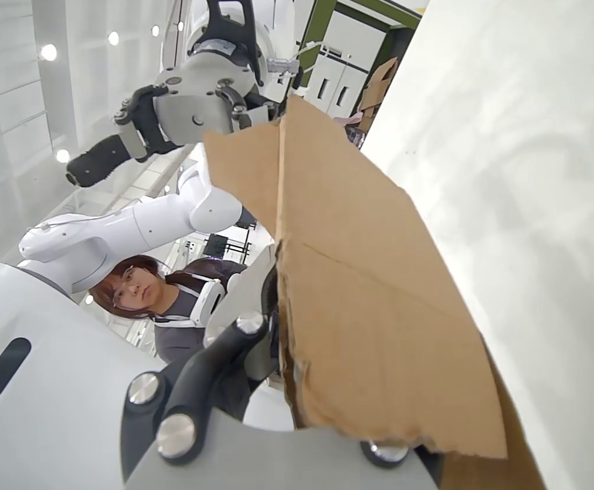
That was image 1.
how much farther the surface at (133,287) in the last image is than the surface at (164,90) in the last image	694 millimeters
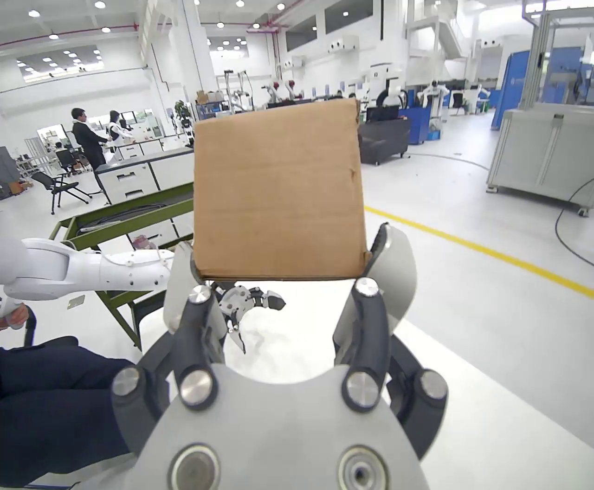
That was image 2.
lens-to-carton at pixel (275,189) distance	99 millimeters
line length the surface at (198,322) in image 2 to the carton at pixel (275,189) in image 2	61 millimeters
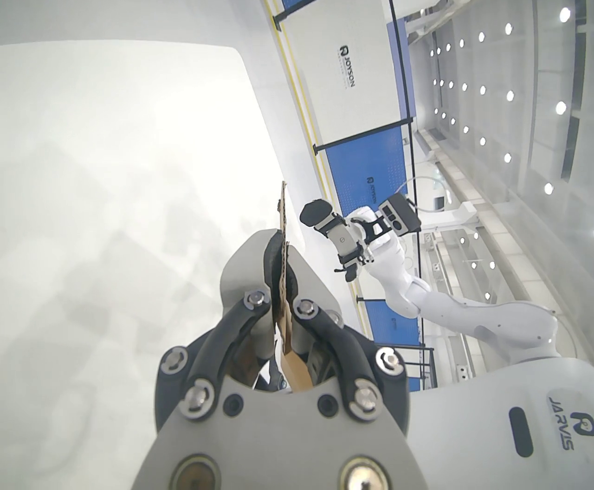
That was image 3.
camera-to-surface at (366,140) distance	2762 millimeters
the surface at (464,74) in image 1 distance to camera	336 millimeters
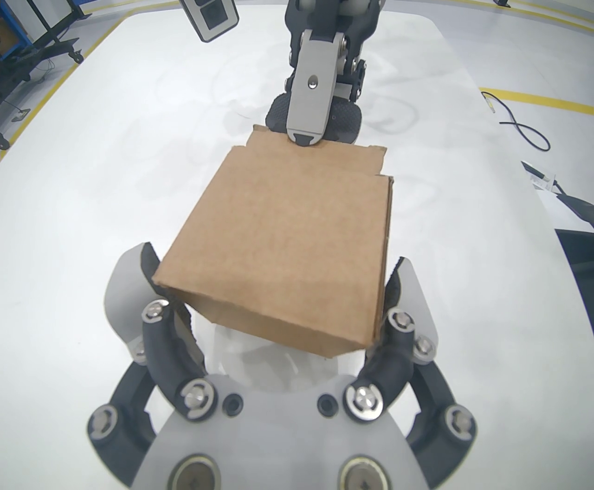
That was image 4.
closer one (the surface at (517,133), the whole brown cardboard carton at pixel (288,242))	The whole brown cardboard carton at pixel (288,242)
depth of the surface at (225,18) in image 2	5479 millimeters
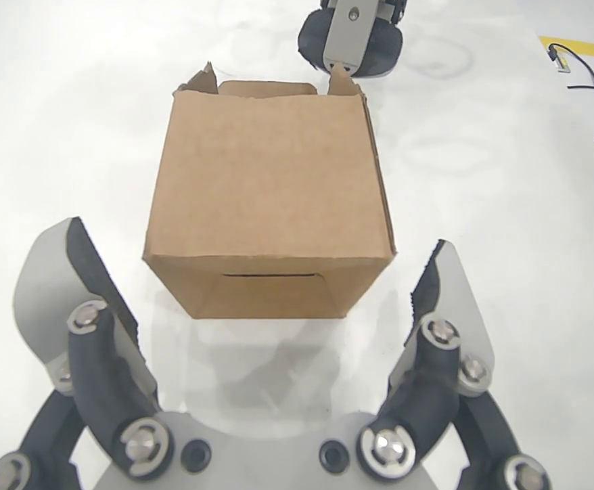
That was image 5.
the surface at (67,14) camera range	288 millimeters
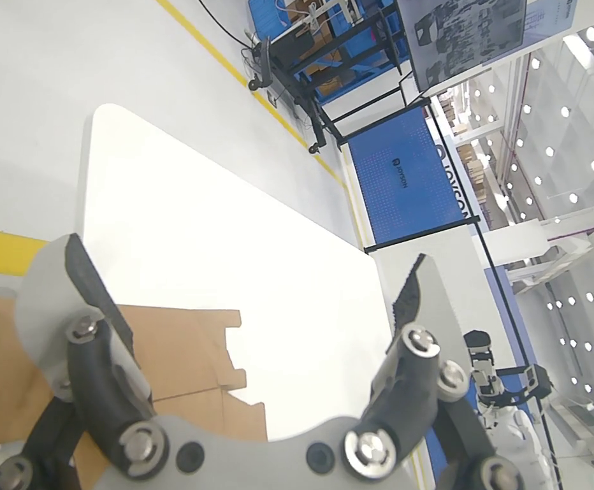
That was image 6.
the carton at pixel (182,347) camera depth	243 millimeters
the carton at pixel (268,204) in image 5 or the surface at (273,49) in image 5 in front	The carton at pixel (268,204) in image 5
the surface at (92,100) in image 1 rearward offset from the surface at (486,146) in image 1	4277 millimeters
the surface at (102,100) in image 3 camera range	242 millimeters
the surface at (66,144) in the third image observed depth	208 millimeters
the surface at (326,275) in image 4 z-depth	81 millimeters
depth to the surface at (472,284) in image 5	192 millimeters
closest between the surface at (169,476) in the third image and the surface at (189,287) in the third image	The surface at (169,476) in the third image
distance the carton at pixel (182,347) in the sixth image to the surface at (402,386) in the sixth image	213 millimeters
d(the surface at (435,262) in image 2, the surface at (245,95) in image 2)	5878 millimeters
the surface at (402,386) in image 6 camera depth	75 millimeters
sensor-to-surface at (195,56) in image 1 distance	202 millimeters
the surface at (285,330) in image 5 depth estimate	169 millimeters
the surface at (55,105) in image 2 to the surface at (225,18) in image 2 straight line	4678 millimeters
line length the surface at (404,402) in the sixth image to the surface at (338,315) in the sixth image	591 millimeters
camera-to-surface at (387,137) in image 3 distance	2665 millimeters
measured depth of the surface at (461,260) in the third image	5359 millimeters
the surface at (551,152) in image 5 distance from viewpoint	247 millimeters
